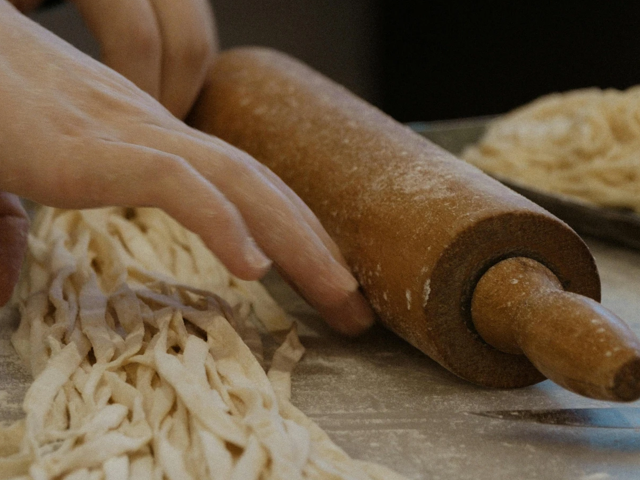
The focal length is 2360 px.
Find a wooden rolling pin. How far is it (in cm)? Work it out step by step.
Location: (431, 232)
Endpoints: (215, 65), (639, 395)
Size in pixels = √((639 − 215)² + (395 − 65)²) = 537 px
Physical size ≈ 20.1 cm
Distance = focal length × physical size ÷ size in pixels = 2360 × 20.1 ÷ 537 = 88.3 cm
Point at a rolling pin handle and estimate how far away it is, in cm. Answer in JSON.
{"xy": [560, 331], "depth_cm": 81.8}
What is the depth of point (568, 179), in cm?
104.1
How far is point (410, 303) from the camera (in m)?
0.871
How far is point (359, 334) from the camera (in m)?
0.917
